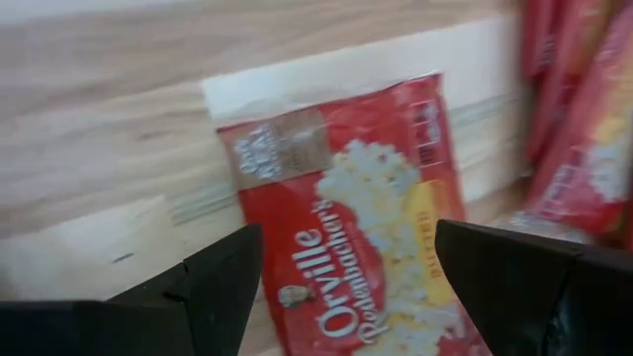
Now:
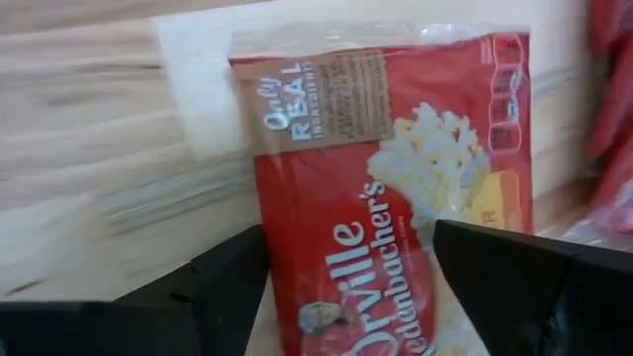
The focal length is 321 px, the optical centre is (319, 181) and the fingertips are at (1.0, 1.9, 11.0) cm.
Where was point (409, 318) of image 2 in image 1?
[364, 296]
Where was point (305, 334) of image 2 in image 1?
[284, 308]
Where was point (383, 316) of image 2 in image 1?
[343, 295]
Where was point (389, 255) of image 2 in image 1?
[343, 251]
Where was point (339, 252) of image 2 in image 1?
[302, 250]
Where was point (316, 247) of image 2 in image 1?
[284, 248]
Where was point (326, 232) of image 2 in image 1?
[291, 238]
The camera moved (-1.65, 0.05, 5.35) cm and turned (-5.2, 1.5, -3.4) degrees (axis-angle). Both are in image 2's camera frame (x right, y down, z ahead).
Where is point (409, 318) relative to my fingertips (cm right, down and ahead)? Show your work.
Match in image 1: (364, 296)
Lens distortion: small
Corrected for the turn = (364, 296) rotated by (5.2, -1.5, 3.4) degrees = (348, 266)
Shift in x = 348 - 409 = -61 px
Pixels from centre = 348 - 319 = 29 px
Depth = (focal length * move right - pixels from centre * move ahead) / shift = (321 * (-1.65) - 29 * 5.35) / (-61) = (-529.65 - 155.15) / (-61) = -684.8 / (-61) = 11.2 cm
Right of the camera = (x - centre x) * depth / focal length = (409 - 319) * 11.2 / 321 = 3.1 cm
Down from the camera = (y - centre y) * depth / focal length = (318 - 181) * 11.2 / 321 = 4.8 cm
Offset = (right, down, depth) - fingertips = (3.1, 4.8, 11.2) - (1.0, 1.9, 11.0) = (2.1, 2.9, 0.2) cm
Between the fingers? no
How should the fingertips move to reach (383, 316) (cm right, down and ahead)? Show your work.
Match in image 1: (343, 295)
Lens distortion: small
Corrected for the turn = (343, 295) rotated by (5.2, -1.5, 3.4) degrees = (328, 264)
Shift in x = 328 - 383 = -55 px
Pixels from centre = 328 - 319 = 9 px
Depth = (focal length * move right - pixels from centre * move ahead) / shift = (321 * (-1.65) - 9 * 5.35) / (-55) = (-529.65 - 48.15) / (-55) = -577.8 / (-55) = 10.5 cm
Right of the camera = (x - centre x) * depth / focal length = (383 - 319) * 10.5 / 321 = 2.1 cm
Down from the camera = (y - centre y) * depth / focal length = (316 - 181) * 10.5 / 321 = 4.4 cm
Offset = (right, down, depth) - fingertips = (2.1, 4.4, 10.5) - (1.0, 1.9, 11.0) = (1.1, 2.5, -0.5) cm
Between the fingers? no
